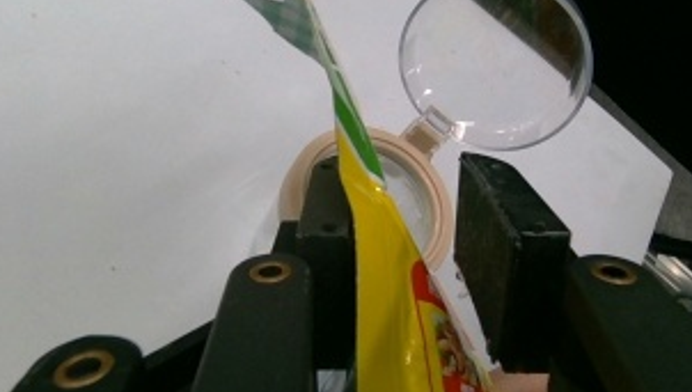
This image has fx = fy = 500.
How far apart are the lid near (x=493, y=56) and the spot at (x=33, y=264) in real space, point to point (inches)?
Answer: Around 9.5 inches
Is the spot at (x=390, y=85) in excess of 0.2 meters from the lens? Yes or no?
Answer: Yes
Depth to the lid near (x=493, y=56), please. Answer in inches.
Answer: Around 8.3 inches
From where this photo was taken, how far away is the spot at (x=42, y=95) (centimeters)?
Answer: Around 28.6 centimeters
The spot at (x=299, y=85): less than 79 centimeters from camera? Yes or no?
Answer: Yes
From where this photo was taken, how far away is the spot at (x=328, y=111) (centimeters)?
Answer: Around 34.8 centimeters
